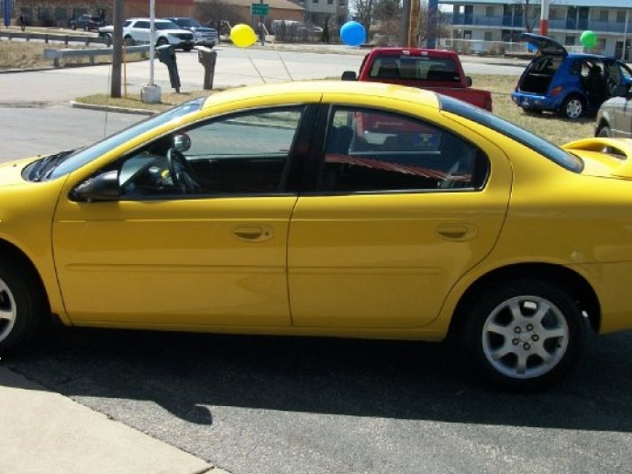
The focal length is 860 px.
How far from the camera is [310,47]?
2401 inches

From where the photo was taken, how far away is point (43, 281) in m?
4.59

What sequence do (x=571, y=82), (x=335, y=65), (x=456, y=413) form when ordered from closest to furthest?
(x=456, y=413), (x=571, y=82), (x=335, y=65)

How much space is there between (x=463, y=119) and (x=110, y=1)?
7994 centimetres

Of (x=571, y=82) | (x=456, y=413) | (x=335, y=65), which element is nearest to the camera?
(x=456, y=413)

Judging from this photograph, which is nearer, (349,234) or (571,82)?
(349,234)

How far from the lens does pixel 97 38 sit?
1983 inches

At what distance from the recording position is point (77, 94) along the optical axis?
80.3 ft

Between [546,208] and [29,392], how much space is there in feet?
9.17

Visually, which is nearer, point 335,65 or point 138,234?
point 138,234

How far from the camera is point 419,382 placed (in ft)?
15.4

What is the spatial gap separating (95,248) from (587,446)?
2.63 m

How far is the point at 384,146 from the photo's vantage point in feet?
15.3

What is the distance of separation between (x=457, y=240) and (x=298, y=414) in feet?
3.90

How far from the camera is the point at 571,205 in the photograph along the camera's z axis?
4.45 metres

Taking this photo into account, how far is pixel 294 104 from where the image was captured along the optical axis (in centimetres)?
463

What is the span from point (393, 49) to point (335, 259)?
9.04m

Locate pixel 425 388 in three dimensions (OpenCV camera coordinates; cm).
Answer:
(58, 81, 462)

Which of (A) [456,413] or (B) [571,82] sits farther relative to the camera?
(B) [571,82]

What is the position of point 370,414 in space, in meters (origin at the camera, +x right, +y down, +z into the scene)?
(0.27, 0.88, 4.26)

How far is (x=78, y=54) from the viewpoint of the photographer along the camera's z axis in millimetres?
36182

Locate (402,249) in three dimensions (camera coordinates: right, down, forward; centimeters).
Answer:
(44, 7, 443)

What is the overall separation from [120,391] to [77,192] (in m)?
1.07
